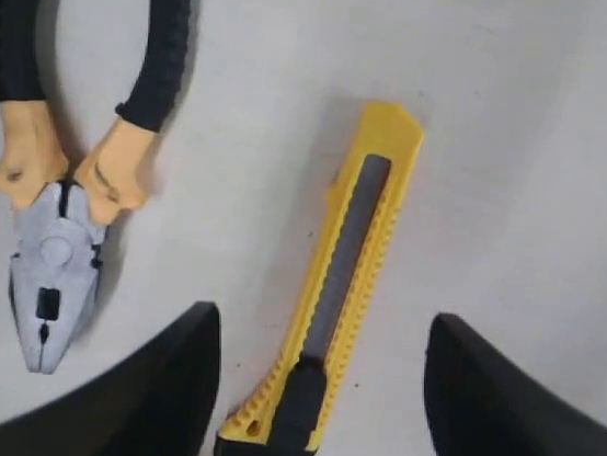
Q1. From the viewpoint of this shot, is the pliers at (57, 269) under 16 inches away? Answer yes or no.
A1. Yes

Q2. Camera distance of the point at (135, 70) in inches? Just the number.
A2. 6.8

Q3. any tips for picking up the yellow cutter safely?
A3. grip the body, avoid the blade end

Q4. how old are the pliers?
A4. Can't tell the age of the pliers from a photo.

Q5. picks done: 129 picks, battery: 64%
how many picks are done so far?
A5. 129 picks

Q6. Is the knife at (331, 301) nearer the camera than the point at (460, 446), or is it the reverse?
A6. point at (460, 446)

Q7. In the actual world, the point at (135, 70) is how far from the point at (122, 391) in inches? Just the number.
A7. 4.8

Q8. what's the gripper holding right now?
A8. nothing, it's empty

